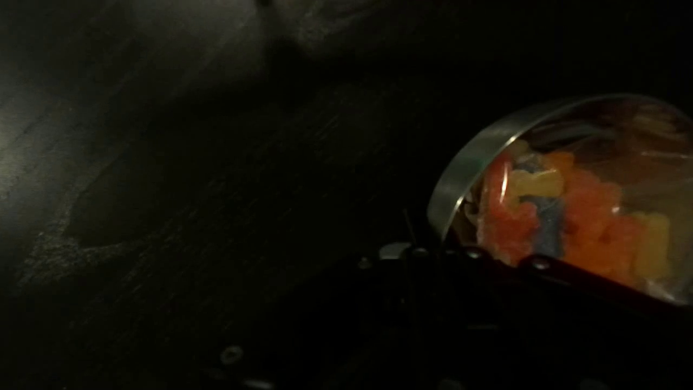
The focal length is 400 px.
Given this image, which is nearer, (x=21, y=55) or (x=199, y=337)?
(x=21, y=55)

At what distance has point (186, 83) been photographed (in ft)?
0.627

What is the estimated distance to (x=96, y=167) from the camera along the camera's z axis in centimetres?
18.8

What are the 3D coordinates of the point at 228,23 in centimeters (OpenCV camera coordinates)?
(-5.7, -8.3, 19.0)

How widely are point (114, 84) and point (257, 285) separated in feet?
0.396

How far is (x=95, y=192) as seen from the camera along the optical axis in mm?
190

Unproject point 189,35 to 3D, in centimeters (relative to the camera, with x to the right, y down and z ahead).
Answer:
(-7.5, -7.6, 18.7)

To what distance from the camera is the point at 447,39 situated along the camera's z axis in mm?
218

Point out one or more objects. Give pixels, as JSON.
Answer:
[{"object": "silver bowl", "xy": [478, 157]}, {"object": "bag", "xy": [590, 227]}]

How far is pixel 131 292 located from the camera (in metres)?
0.202

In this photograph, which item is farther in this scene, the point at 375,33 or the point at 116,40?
the point at 375,33

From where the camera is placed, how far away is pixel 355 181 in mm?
220

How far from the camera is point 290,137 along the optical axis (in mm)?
207

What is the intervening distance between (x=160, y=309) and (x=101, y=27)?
13.8cm

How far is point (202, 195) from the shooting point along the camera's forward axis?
0.662 feet

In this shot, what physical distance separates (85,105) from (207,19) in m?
0.069

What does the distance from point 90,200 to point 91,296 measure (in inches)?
1.93
